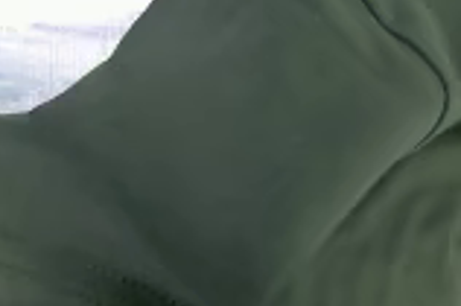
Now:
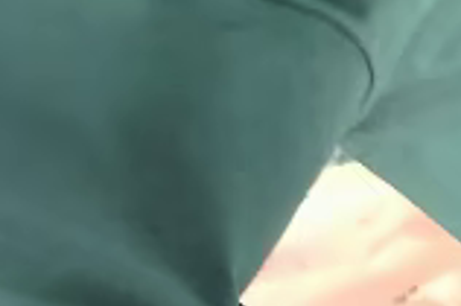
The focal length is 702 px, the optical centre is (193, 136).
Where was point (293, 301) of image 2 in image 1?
out of view
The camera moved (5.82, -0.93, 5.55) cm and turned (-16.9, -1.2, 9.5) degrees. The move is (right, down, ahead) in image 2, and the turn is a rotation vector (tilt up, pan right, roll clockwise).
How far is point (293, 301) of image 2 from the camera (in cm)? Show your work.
Same point in image 1: out of view, so can't triangulate
Depth by eye ≈ 34.4 cm
